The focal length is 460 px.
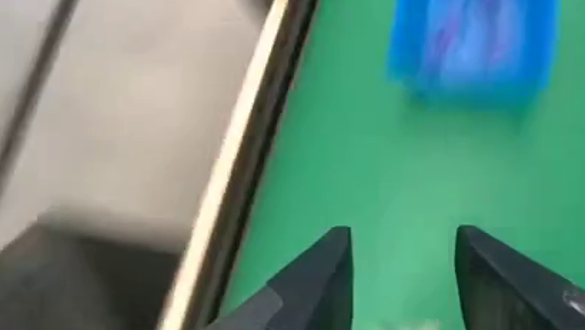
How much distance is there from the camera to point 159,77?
153.3cm

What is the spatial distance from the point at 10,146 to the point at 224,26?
2.658 ft

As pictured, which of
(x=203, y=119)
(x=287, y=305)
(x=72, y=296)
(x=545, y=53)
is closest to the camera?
(x=287, y=305)

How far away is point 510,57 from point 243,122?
217mm

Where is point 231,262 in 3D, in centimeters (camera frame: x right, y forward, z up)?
(-4.6, 37.6, -7.7)

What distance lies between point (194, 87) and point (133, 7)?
40.6 cm

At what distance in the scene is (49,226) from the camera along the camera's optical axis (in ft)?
2.643

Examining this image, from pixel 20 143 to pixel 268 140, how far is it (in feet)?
4.986

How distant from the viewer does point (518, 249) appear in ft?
0.994

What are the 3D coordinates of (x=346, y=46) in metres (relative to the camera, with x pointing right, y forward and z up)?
(0.046, 0.389, 0.100)

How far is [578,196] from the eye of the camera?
0.975 feet

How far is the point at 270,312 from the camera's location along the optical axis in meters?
0.067

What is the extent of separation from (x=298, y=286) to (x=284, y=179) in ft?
0.990

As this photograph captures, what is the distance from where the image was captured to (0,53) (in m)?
1.785

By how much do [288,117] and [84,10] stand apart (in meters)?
1.577

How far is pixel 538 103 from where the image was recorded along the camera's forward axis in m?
0.322

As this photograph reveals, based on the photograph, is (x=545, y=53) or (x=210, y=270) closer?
(x=545, y=53)

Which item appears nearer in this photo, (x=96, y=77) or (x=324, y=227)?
(x=324, y=227)

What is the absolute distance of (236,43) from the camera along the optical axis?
1.483m

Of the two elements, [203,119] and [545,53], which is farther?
[203,119]

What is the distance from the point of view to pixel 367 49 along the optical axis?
1.250ft

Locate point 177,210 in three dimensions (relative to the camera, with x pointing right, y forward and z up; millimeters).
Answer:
(-323, 1391, -132)

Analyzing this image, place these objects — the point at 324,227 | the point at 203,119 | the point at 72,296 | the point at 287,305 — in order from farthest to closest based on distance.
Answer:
1. the point at 203,119
2. the point at 72,296
3. the point at 324,227
4. the point at 287,305
